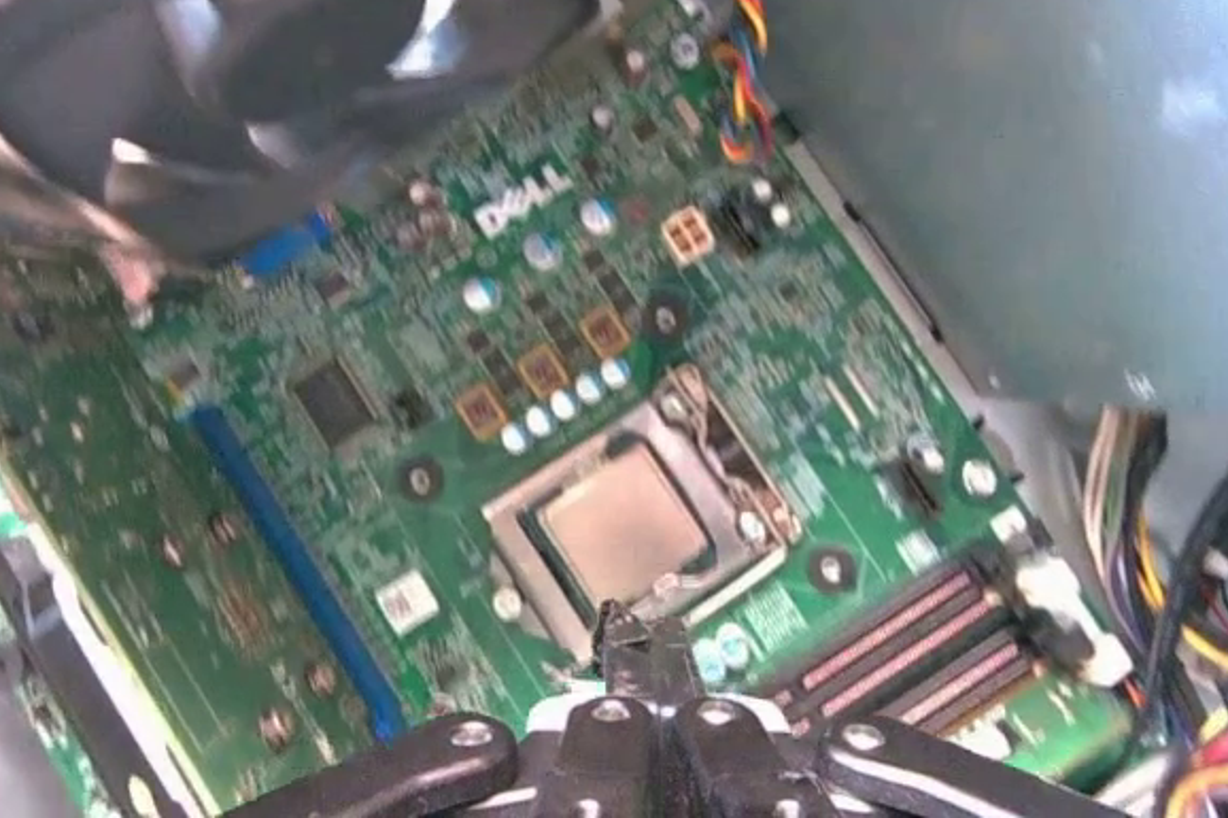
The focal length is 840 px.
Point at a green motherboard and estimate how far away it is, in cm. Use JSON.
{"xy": [576, 307], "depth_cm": 21.8}
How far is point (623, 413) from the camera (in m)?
0.213
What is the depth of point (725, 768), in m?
0.092
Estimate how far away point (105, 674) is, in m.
0.145
